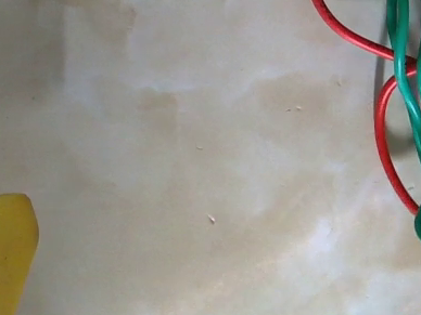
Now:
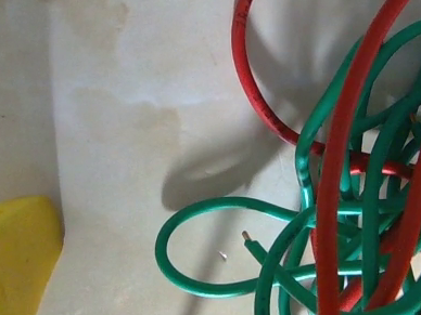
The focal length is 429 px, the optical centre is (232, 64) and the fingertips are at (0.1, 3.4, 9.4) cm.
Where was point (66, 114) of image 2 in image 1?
[84, 97]
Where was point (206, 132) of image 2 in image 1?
[199, 114]
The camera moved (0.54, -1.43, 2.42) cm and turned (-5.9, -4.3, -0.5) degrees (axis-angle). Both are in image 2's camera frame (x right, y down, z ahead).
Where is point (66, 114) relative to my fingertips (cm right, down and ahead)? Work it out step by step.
Same point in image 1: (84, 97)
Lens distortion: small
With the camera's turn undone = (84, 97) rotated by (5.9, 4.3, 0.5) degrees = (119, 51)
Shift in y = 51 − 114 = -63 px
Pixels from centre = 51 − 64 = -13 px
Depth = (focal length × move down − pixels from centre × move ahead) ÷ shift = (429 × (-1.43) − (-13) × 2.42) ÷ (-63) = (-613.47 − (-31.46)) ÷ (-63) = -582.01 ÷ (-63) = 9.2 cm
Right of the camera = (x − centre x) × depth ÷ focal length = (66 − 232) × 9.2 ÷ 429 = -3.6 cm
Down from the camera = (y − centre y) × depth ÷ focal length = (114 − 64) × 9.2 ÷ 429 = 1.1 cm
From the fingertips = (right, down, depth) − fingertips = (-3.6, 1.1, 9.2) − (0.1, 3.4, 9.4) = (-3.7, -2.3, -0.2) cm
Is that point where the fingertips would close? no
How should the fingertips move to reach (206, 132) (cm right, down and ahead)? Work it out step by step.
Same point in image 1: (199, 114)
Lens distortion: small
With the camera's turn undone = (199, 114) rotated by (5.9, 4.3, 0.5) degrees = (231, 69)
Shift in y = 69 − 132 = -63 px
Pixels from centre = 69 − 64 = 5 px
Depth = (focal length × move down − pixels from centre × move ahead) ÷ shift = (429 × (-1.43) − 5 × 2.42) ÷ (-63) = (-613.47 − 12.1) ÷ (-63) = -625.57 ÷ (-63) = 9.9 cm
Right of the camera = (x − centre x) × depth ÷ focal length = (206 − 232) × 9.9 ÷ 429 = -0.6 cm
Down from the camera = (y − centre y) × depth ÷ focal length = (132 − 64) × 9.9 ÷ 429 = 1.6 cm
From the fingertips = (right, down, depth) − fingertips = (-0.6, 1.6, 9.9) − (0.1, 3.4, 9.4) = (-0.7, -1.8, 0.5) cm
Is that point where the fingertips would close? maybe
